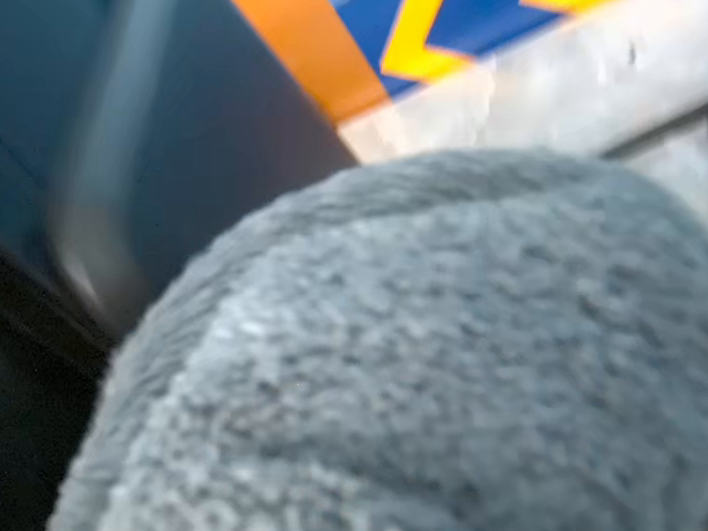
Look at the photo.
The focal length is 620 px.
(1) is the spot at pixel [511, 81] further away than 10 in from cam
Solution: Yes
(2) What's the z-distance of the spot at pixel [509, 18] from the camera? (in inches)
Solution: 15.2 in, roughly.
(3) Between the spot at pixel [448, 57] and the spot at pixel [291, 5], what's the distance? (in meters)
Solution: Best guess: 0.099 m.
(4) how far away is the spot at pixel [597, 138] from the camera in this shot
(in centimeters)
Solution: Around 29.8 cm.
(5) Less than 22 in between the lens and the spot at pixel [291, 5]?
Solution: Yes
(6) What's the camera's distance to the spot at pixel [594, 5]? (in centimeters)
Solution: The camera is 34.8 cm from the spot at pixel [594, 5].
